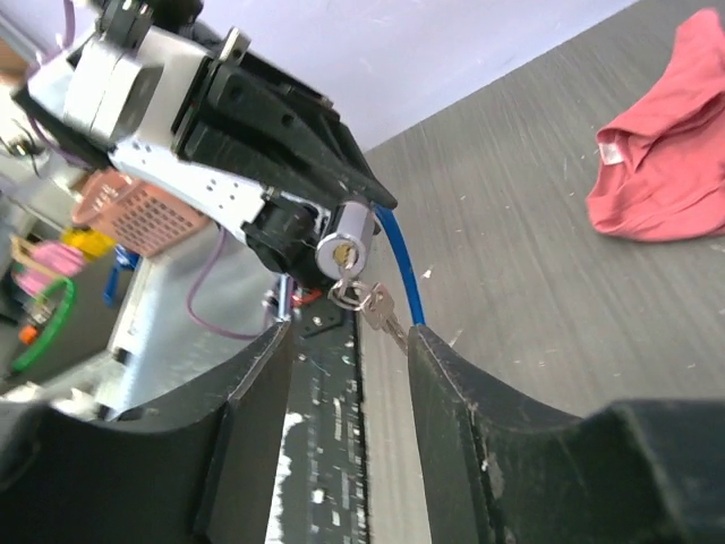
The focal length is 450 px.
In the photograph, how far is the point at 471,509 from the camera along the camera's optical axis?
0.223ft

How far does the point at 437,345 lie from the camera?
11.7 centimetres

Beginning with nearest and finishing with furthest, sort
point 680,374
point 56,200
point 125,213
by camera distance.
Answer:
point 680,374 → point 125,213 → point 56,200

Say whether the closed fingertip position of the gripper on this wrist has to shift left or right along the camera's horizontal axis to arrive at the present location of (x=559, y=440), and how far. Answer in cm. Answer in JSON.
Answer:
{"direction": "right", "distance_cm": 2.2}

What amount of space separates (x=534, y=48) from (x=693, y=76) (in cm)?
31.4

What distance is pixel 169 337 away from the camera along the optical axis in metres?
0.811

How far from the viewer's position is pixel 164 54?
225 mm

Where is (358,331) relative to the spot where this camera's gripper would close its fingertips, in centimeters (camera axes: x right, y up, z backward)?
(0.5, -5.2, -42.2)

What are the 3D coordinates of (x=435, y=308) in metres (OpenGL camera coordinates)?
(0.092, -0.037, -0.521)

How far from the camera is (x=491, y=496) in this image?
6.1 cm

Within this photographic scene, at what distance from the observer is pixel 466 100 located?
2.330ft

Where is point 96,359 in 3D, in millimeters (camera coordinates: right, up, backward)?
(-511, -163, -868)

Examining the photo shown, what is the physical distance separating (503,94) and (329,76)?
28.4 cm

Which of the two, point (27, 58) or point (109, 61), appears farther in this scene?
point (27, 58)

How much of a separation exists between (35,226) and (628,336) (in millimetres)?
4564

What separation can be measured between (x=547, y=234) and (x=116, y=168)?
0.527 metres

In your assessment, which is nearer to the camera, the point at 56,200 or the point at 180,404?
the point at 180,404

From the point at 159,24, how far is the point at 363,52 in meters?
0.507

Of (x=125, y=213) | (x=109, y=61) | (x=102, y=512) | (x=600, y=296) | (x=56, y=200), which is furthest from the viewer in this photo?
(x=56, y=200)

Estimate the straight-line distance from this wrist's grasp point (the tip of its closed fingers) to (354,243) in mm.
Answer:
61

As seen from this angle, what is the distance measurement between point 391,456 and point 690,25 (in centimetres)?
56.2

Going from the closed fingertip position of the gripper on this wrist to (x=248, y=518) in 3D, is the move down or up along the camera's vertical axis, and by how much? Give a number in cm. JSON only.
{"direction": "down", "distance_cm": 2.9}

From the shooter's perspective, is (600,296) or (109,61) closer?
(109,61)

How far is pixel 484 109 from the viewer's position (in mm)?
671

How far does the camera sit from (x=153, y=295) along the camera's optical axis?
942 millimetres

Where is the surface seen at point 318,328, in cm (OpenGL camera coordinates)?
(-5.1, -6.9, -60.0)

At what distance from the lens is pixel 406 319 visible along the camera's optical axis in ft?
1.758
